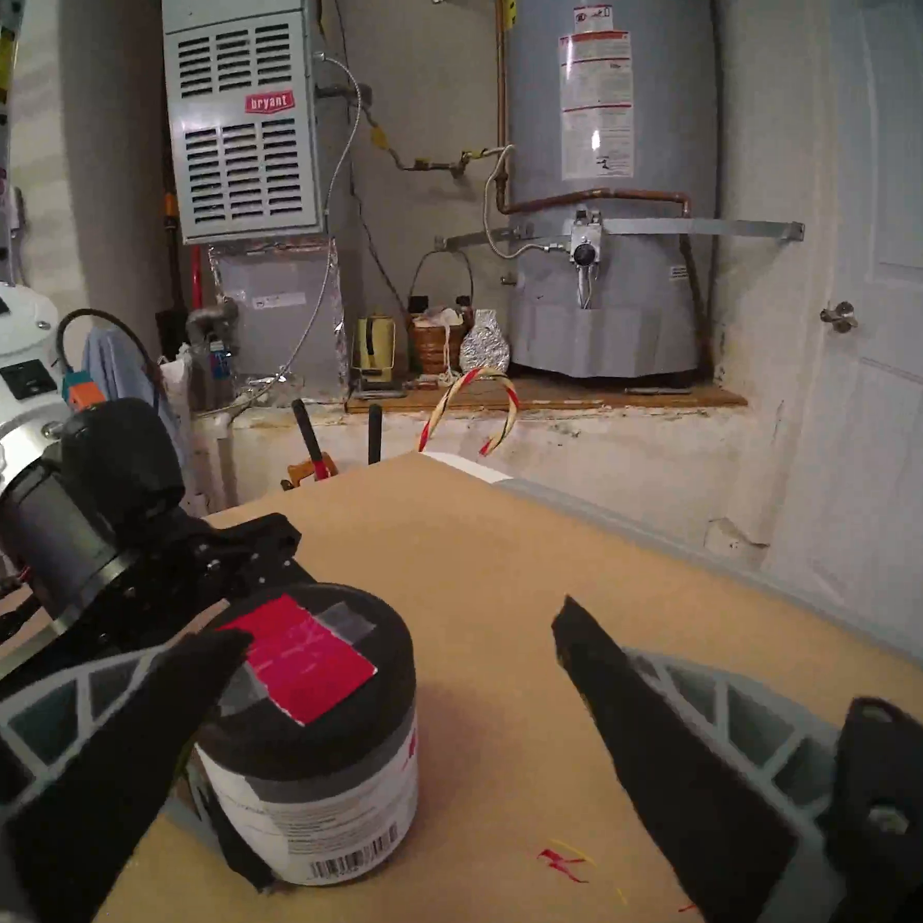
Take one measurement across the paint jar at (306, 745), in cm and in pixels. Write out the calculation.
Physical span: about 10.0 cm
Opposite edges: (301, 584), (311, 884)
Span in pixels = sqrt((311 - 301)^2 + (884 - 584)^2) = 300 px
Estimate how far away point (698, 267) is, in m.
1.323
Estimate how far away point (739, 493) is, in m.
1.403
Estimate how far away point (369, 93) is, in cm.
111.4
